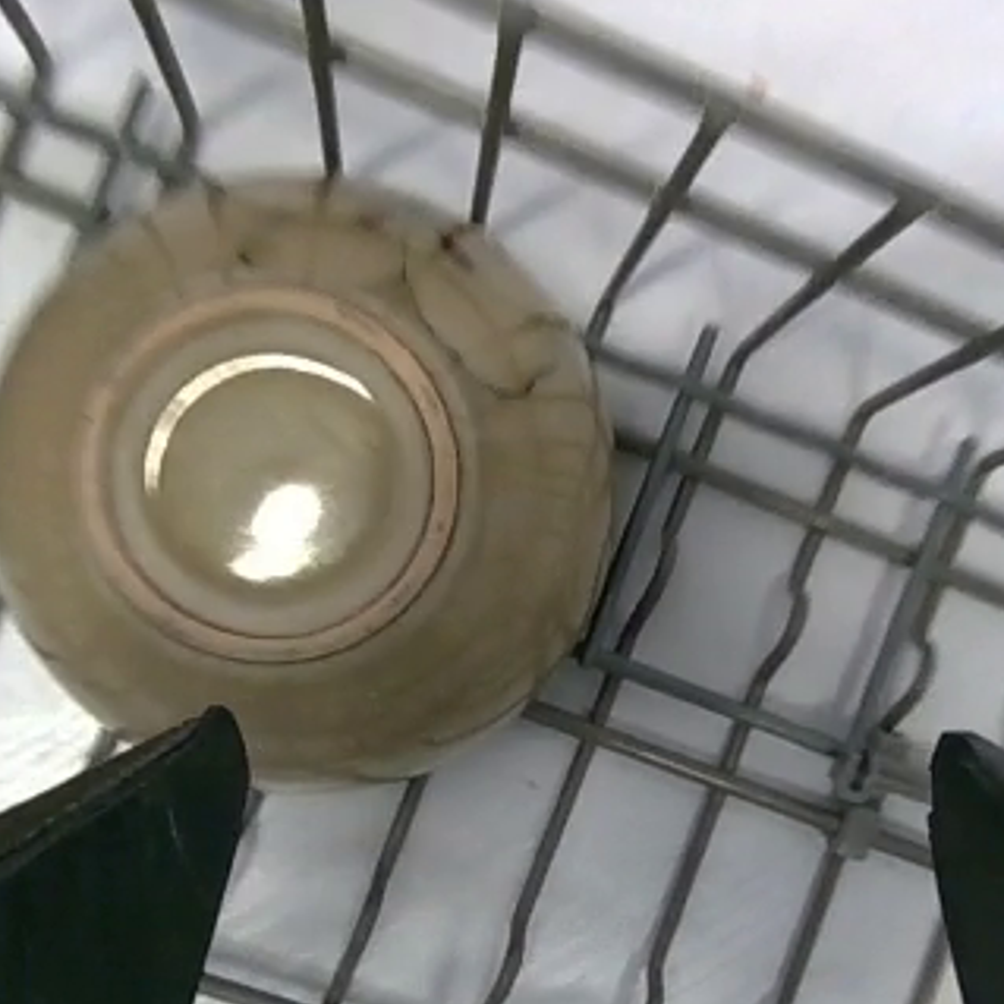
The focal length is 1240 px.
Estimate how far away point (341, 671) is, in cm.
18.1
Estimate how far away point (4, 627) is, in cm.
23.5
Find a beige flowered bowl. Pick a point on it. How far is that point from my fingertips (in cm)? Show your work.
Where the fingertips would meet: pixel (582, 756), depth: about 14.9 cm
Beige flowered bowl: pixel (297, 445), depth: about 17.5 cm
Ahead = object depth - fingertip depth = 17.5 - 14.9 = 2.6 cm
Right of the fingertips: about -4.2 cm
Down from the fingertips: about -4.1 cm
Straight-line distance = sqrt(ahead^2 + right^2 + down^2) = sqrt(2.6^2 + (-4.2)^2 + (-4.1)^2) = 6.4 cm
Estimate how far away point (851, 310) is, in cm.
26.2
